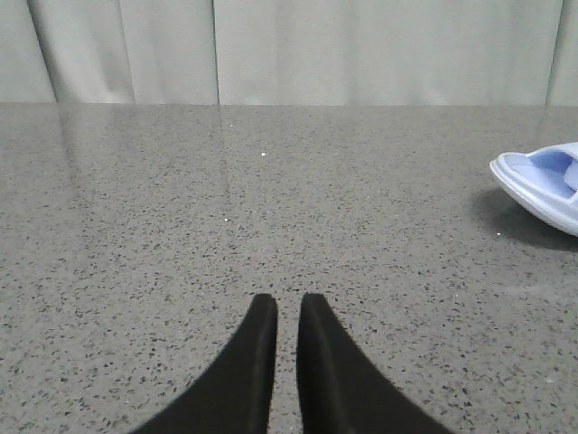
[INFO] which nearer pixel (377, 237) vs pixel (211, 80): Pixel (377, 237)
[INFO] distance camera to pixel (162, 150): 46.0 centimetres
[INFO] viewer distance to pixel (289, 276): 26.4 centimetres
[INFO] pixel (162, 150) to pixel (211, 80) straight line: 18.6 centimetres
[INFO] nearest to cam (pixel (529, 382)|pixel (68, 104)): Pixel (529, 382)
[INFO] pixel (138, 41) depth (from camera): 59.1 centimetres
